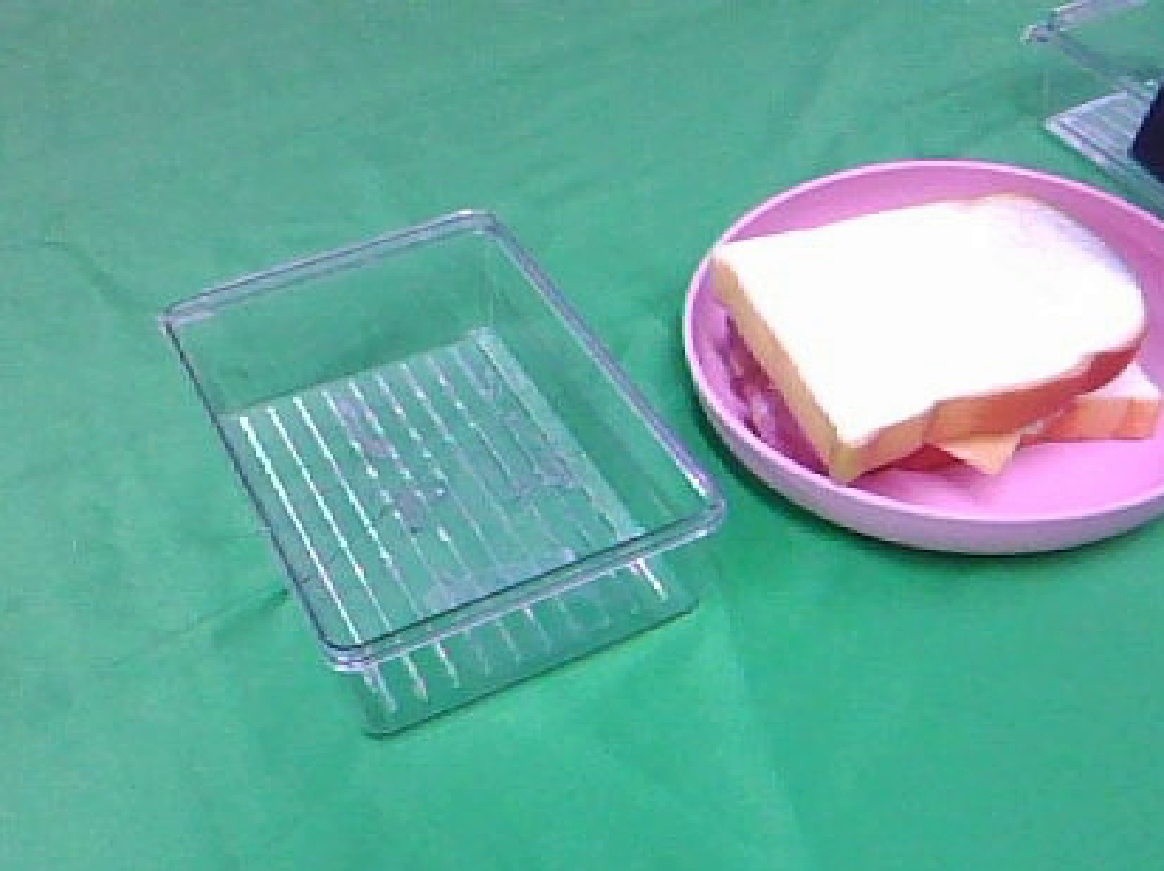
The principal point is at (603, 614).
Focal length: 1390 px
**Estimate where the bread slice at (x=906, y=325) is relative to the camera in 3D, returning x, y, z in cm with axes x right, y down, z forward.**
(11.0, -10.5, 50.6)

